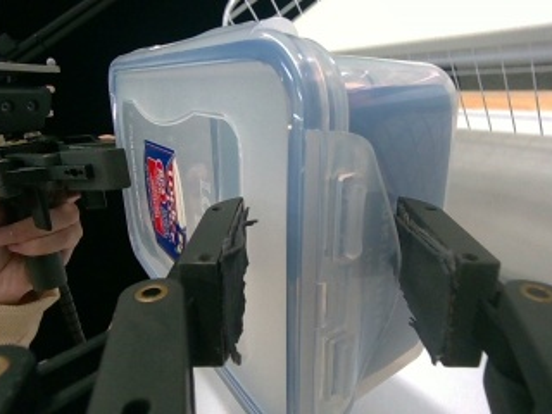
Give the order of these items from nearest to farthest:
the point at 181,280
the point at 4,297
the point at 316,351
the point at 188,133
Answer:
1. the point at 181,280
2. the point at 316,351
3. the point at 188,133
4. the point at 4,297

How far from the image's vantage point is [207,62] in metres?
0.124

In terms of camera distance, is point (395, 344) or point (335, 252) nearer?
point (335, 252)

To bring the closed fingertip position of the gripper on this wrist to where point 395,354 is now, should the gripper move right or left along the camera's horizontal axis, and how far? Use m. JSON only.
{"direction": "right", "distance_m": 0.024}

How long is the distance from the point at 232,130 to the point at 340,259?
0.055 metres

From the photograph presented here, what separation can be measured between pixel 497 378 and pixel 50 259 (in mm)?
299

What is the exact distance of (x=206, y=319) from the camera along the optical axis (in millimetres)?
68

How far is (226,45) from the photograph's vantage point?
104 mm

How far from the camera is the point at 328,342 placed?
9.1cm

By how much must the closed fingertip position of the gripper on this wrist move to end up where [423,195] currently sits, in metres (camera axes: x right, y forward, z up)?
(0.032, 0.001, 0.010)

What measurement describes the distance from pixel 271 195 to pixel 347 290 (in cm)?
3.0

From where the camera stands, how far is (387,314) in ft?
0.333

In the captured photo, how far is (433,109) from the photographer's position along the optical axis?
0.333 feet

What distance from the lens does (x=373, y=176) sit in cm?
8.8

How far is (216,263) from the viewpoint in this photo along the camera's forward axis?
0.066 meters

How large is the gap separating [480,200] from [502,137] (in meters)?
0.092

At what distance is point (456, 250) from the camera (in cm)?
7.0

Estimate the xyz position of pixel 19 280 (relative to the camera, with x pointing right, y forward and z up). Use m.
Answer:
(-0.192, 0.286, -0.055)

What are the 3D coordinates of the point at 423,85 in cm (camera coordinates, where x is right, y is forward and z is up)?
(4.0, 10.0, 3.3)

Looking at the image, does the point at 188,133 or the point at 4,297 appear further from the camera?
the point at 4,297

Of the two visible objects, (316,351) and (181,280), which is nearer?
(181,280)

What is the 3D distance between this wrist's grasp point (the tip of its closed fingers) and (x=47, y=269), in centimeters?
25.2

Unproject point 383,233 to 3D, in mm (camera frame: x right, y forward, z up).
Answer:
(27, 94, -7)

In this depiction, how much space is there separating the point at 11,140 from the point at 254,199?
238 millimetres

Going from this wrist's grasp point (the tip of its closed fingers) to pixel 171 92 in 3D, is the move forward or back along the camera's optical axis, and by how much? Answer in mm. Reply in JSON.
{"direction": "forward", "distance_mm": 62}

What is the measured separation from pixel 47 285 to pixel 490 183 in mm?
393

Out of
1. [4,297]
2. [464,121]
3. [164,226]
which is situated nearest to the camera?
[164,226]
